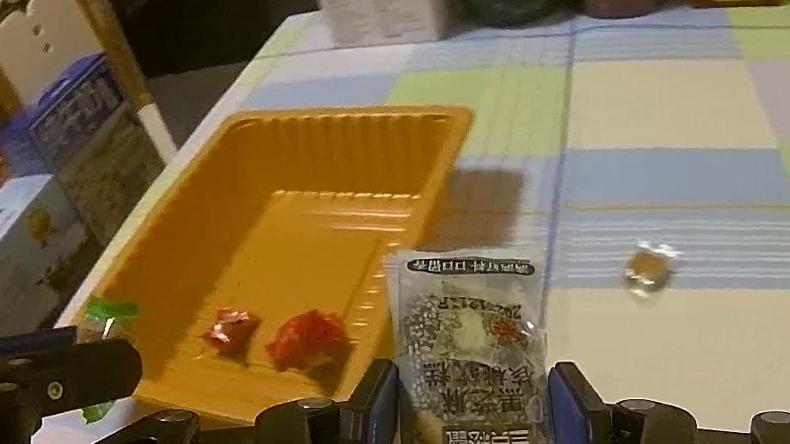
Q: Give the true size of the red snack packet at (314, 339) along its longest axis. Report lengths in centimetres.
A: about 4.6 centimetres
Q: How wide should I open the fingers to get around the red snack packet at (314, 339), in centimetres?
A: about 3.1 centimetres
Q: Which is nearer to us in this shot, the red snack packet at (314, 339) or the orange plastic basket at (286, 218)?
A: the red snack packet
